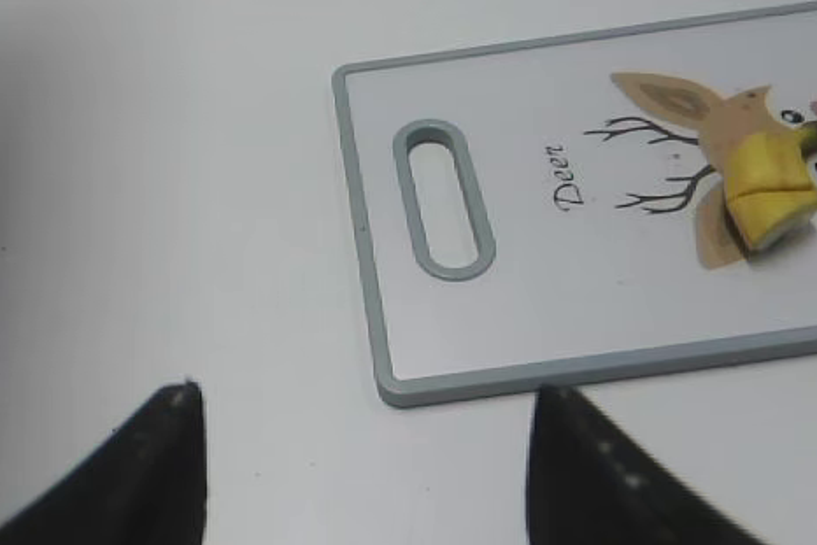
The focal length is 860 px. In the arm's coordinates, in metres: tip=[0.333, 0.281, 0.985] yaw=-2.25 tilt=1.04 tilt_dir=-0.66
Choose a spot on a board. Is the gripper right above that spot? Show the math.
Board: at (523, 300)
Going straight down, the gripper lands: below the image
Error right in the image ≈ 0.072 m
Error up in the image ≈ 0.176 m
Image right, in the arm's axes = (cos(yaw), sin(yaw)) = (cos(-2.25), sin(-2.25)) = (-0.628, -0.778)
Image up, in the arm's axes = (-sin(yaw), cos(yaw)) = (0.778, -0.628)
Move = error right · image right + error up · image up = 0.072 · (-0.628, -0.778) + 0.176 · (0.778, -0.628) = (0.092, -0.167) m
Target = tip + move = (0.333, 0.281) + (0.092, -0.167) = (0.425, 0.114) m
Length of the move = √(0.092² + (-0.167)²) = 0.191 m
Lined up (within 0.02 m)? 0.191 ≥ 0.02, so no
